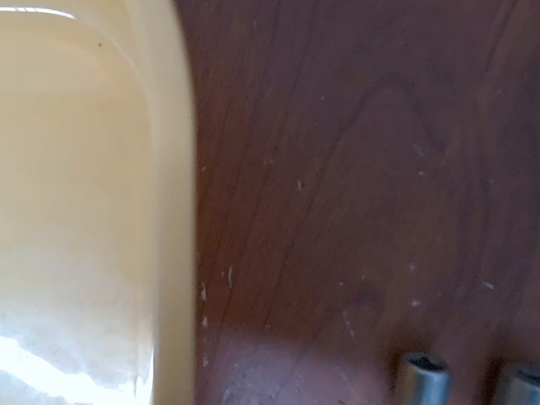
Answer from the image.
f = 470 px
Q: Estimate the camera's range to the point at [317, 4].
A: 12.1 cm
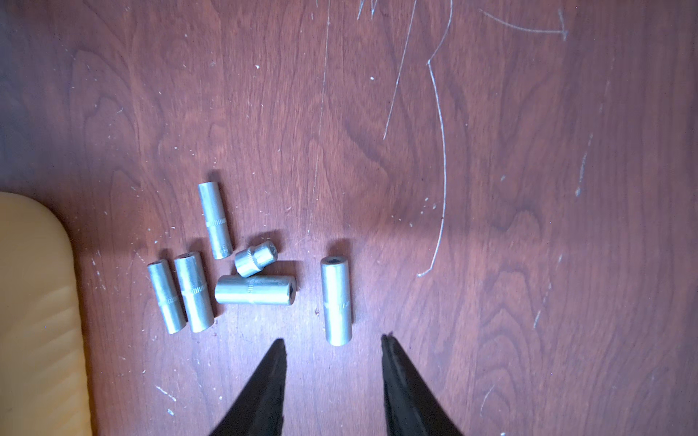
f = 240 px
Q: Estimate the camera's range to the point at [129, 103].
A: 15.7 cm
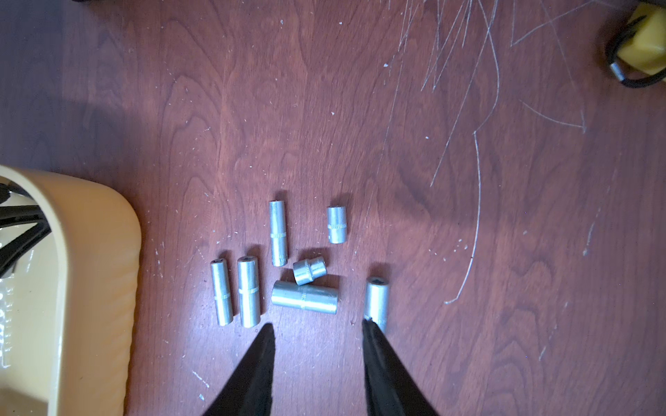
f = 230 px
Q: Estimate the camera's range to the point at [55, 115].
A: 19.8 cm
